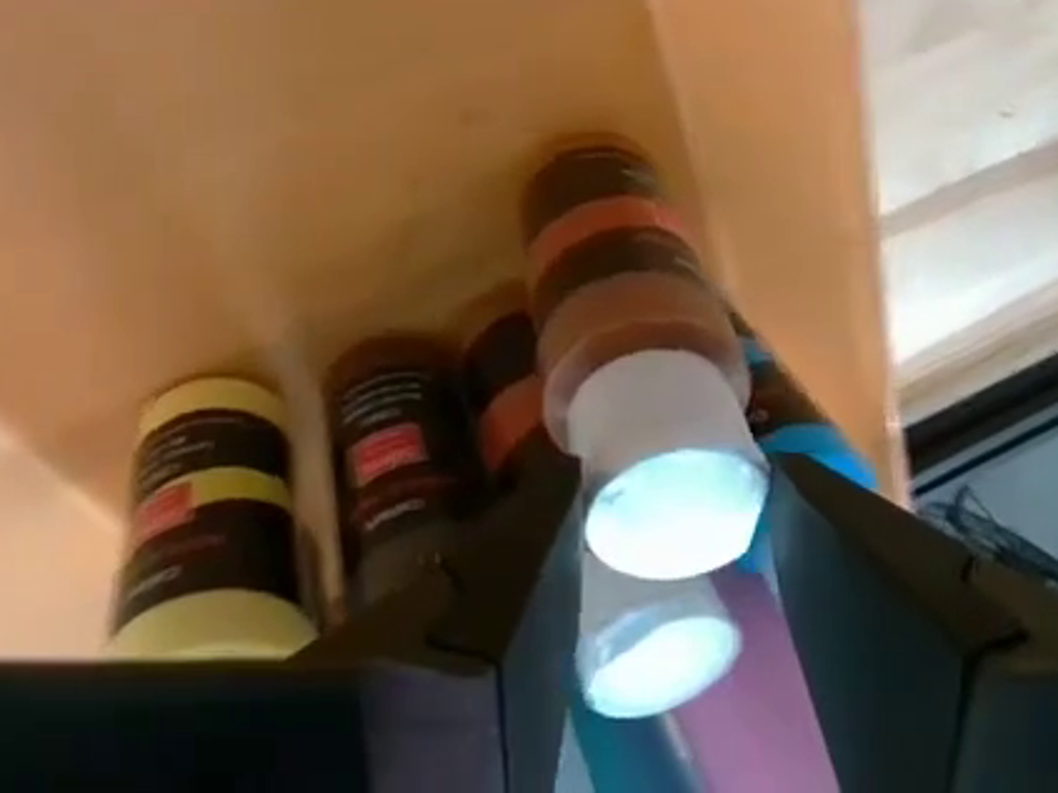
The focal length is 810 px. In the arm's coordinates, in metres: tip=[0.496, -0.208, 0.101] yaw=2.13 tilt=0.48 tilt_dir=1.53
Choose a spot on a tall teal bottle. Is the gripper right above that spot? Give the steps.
Tall teal bottle: pixel (791, 431)
Going straight down, the gripper lands at: (689, 480)
Error right in the picture: about 0.041 m
Error up in the picture: about -0.032 m (measured parallel to the ground, though from here the point appears above the landing spot)
Picture right, in the arm's axes = (cos(yaw), sin(yaw)) = (cos(2.13), sin(2.13)) = (-0.531, 0.848)
Picture up, in the arm's axes = (-sin(yaw), cos(yaw)) = (-0.848, -0.531)
Move = error right * picture right + error up * picture up = 0.041 * (-0.531, 0.848) + (-0.032) * (-0.848, -0.531) = (0.005, 0.052) m
Goal = tip + move = (0.496, -0.208) + (0.005, 0.052) = (0.501, -0.156) m
Distance to move = sqrt(0.005^2 + 0.052^2) = 0.052 m
Lined up (within 0.02 m)? 0.052 >= 0.02, so no
